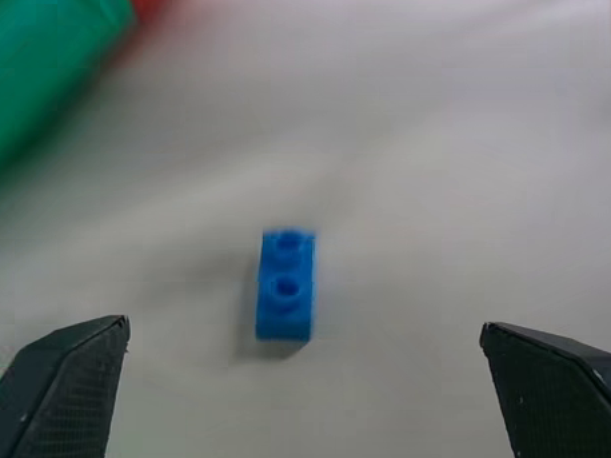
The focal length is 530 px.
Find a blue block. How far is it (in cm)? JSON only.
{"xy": [287, 266], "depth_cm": 16.0}
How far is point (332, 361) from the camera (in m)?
0.15
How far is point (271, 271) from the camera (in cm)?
15.9
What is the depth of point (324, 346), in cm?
15.4
